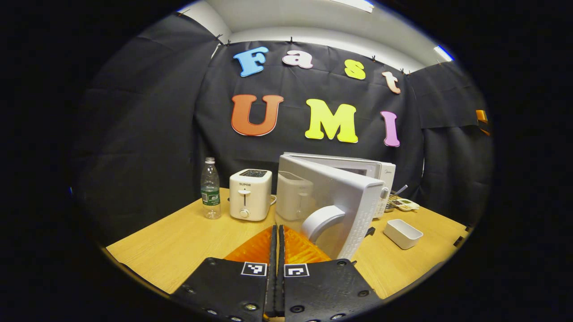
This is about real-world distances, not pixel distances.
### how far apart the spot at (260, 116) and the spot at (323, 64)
27.3 in

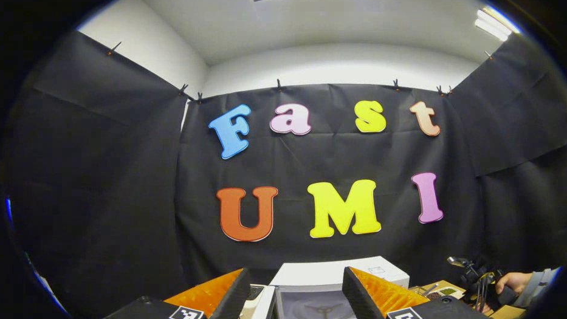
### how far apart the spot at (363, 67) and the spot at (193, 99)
64.2 in

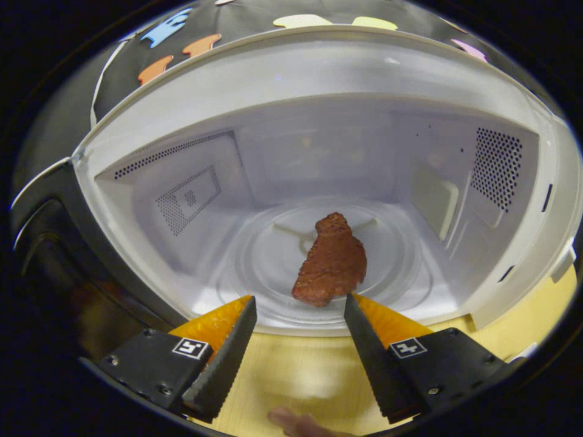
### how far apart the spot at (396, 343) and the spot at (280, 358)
5.6 in

